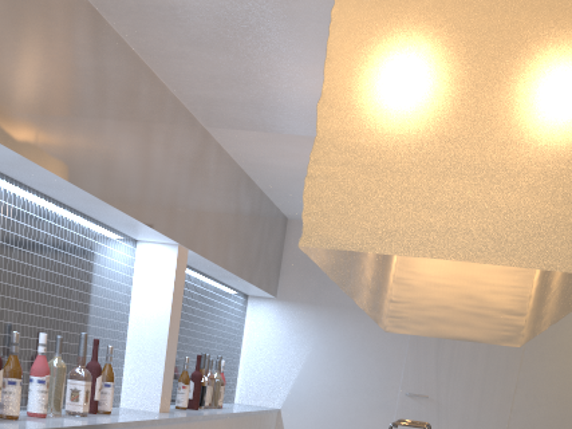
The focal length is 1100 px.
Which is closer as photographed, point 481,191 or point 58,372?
point 481,191

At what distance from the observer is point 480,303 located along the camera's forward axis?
3.92 metres

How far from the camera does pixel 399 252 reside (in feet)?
5.48

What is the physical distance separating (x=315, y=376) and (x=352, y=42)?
3648 millimetres

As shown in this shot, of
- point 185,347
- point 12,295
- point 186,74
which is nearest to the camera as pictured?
point 12,295

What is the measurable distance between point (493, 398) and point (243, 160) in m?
1.78

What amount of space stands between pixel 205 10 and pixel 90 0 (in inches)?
9.1

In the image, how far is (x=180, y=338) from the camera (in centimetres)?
410

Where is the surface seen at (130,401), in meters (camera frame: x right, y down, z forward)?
(-0.46, 0.51, 3.40)

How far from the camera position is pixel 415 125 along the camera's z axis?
5.56 feet

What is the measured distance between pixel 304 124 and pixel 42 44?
124 centimetres

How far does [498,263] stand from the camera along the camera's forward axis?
5.41 ft

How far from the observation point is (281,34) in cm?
261

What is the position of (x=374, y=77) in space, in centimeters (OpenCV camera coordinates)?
(11, -16, 171)

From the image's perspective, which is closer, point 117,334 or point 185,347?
point 117,334

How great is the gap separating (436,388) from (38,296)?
2852 mm

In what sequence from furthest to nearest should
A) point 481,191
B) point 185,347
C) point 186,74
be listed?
1. point 185,347
2. point 186,74
3. point 481,191

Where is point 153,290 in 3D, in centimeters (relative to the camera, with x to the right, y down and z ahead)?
(-38, 20, 344)

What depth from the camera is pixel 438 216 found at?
1669 millimetres

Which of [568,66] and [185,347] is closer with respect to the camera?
[568,66]

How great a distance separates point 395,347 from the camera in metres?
5.22

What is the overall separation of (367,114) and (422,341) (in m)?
3.60

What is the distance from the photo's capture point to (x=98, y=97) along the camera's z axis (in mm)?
2620
